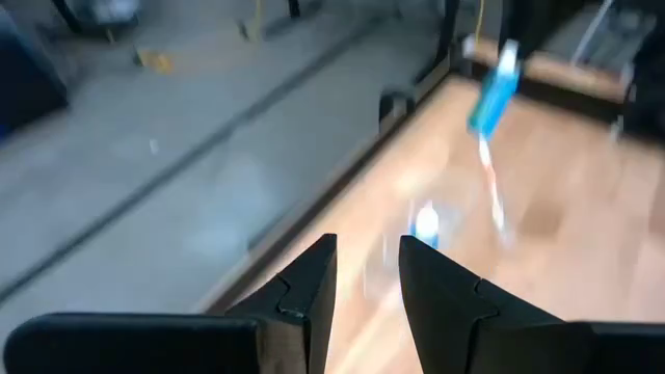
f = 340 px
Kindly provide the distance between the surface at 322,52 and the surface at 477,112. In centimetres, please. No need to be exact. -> Around 240 centimetres, point to point.
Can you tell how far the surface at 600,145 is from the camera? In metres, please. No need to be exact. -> Roughly 0.57 metres.
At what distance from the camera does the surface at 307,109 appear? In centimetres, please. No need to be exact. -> Roughly 210 centimetres.
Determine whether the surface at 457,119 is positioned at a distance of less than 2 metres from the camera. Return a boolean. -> True
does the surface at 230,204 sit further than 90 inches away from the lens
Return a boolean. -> False
